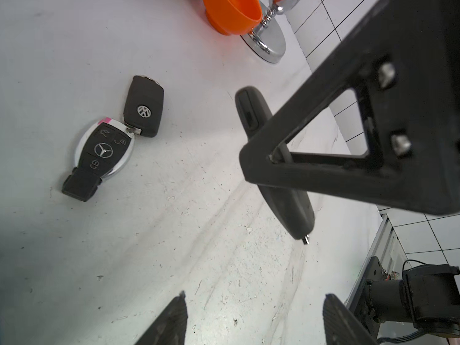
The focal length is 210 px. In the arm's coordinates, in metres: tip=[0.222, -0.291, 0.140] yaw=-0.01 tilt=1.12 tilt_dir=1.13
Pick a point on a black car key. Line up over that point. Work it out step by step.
Black car key: at (285, 199)
Spot straight below the gripper: (158, 303)
Offset right in the picture ≈ 0.006 m
Offset up in the picture ≈ 0.044 m
Picture right, in the arm's axes = (cos(yaw), sin(yaw)) = (cos(-0.01), sin(-0.01)) = (1.000, -0.010)
Picture up, in the arm's axes = (-sin(yaw), cos(yaw)) = (0.010, 1.000)
Move = offset right * picture right + offset up * picture up = 0.006 * (1.000, -0.010) + 0.044 * (0.010, 1.000) = (0.006, 0.044) m
Target = tip + move = (0.222, -0.291) + (0.006, 0.044) = (0.228, -0.247) m
Length of the move = sqrt(0.006^2 + 0.044^2) = 0.044 m
Lined up before the move (within 0.02 m)? 0.044 >= 0.02, so no
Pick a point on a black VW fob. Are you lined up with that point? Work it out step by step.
Black VW fob: at (143, 105)
Spot straight below the gripper: (158, 303)
Offset right in the picture ≈ -0.056 m
Offset up in the picture ≈ 0.163 m
Picture right, in the arm's axes = (cos(yaw), sin(yaw)) = (cos(-0.01), sin(-0.01)) = (1.000, -0.010)
Picture up, in the arm's axes = (-sin(yaw), cos(yaw)) = (0.010, 1.000)
Move = offset right * picture right + offset up * picture up = -0.056 * (1.000, -0.010) + 0.163 * (0.010, 1.000) = (-0.054, 0.164) m
Target = tip + move = (0.222, -0.291) + (-0.054, 0.164) = (0.168, -0.127) m
Length of the move = sqrt((-0.054)^2 + 0.164^2) = 0.173 m
Lined up (within 0.02 m)? 0.173 >= 0.02, so no
